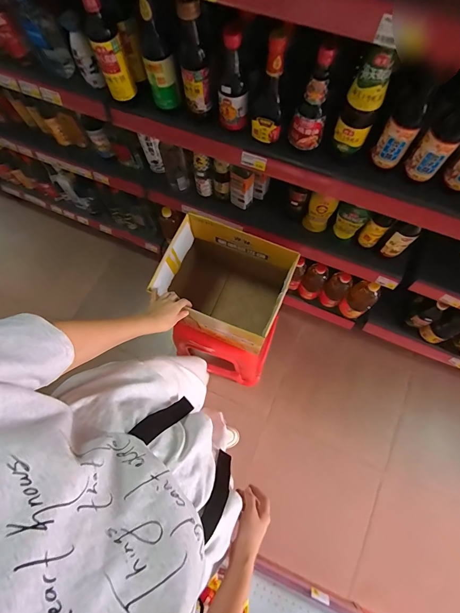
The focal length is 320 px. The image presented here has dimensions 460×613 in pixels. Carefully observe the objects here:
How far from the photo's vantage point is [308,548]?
116.5 centimetres

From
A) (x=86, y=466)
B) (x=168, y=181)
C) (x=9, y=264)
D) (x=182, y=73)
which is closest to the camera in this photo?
(x=86, y=466)

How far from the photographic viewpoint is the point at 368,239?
93.3cm

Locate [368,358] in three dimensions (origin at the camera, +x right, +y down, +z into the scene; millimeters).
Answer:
(573, 214, 1318)

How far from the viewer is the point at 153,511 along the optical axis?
31.0 centimetres

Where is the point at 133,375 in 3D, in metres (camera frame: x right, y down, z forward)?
(-0.171, 0.122, 0.563)

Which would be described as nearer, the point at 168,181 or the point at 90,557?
the point at 90,557

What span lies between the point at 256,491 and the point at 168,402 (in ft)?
0.840

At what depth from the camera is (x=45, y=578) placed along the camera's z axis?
0.205 metres

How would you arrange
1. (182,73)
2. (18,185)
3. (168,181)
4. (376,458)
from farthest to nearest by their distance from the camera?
(18,185), (376,458), (168,181), (182,73)

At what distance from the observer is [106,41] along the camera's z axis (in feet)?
2.054

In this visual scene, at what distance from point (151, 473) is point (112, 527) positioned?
6.3 cm

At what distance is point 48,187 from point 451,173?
147.8 centimetres

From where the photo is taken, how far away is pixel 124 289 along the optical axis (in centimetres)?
158.0

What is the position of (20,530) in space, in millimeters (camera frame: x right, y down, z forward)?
(-135, 145, 206)

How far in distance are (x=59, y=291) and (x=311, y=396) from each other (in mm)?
1408

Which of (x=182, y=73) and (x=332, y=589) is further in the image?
(x=332, y=589)

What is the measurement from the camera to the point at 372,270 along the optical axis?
39.57 inches

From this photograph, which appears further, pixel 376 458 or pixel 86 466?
pixel 376 458

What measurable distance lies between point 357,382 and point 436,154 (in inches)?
37.03

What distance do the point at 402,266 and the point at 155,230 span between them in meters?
0.957

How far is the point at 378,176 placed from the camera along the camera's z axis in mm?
712

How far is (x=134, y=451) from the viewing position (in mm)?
365
